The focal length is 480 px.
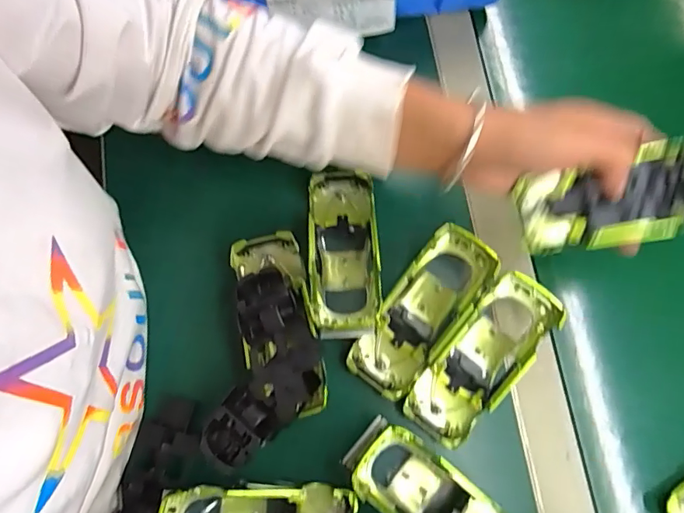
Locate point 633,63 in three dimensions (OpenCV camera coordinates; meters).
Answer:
(0.335, -0.221, 0.548)

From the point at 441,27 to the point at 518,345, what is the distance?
1.037 ft

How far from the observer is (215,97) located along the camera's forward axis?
32.1cm

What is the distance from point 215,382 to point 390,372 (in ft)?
0.448

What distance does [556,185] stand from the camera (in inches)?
13.69

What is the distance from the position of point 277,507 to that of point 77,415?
0.548 feet

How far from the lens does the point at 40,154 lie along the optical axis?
0.849 feet

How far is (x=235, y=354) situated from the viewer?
0.386m

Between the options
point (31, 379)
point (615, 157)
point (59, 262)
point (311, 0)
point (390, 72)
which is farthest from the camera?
point (311, 0)

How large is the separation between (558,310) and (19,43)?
35.8 centimetres

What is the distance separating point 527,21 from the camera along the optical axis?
0.539 m

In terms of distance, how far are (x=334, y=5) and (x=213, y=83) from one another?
134 mm

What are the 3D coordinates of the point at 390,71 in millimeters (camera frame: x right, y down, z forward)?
(33, -124, 322)

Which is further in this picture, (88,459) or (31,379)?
(88,459)

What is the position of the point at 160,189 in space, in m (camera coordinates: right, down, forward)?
(-0.167, -0.062, 0.438)

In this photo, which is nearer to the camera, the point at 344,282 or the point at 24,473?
the point at 24,473

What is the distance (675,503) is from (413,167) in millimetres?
309

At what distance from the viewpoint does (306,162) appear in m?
0.361

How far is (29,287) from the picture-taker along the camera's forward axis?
0.775ft

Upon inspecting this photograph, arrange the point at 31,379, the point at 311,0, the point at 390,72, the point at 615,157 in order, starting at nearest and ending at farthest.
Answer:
the point at 31,379
the point at 615,157
the point at 390,72
the point at 311,0

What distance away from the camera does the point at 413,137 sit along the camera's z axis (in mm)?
318

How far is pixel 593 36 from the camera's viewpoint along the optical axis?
0.536 meters
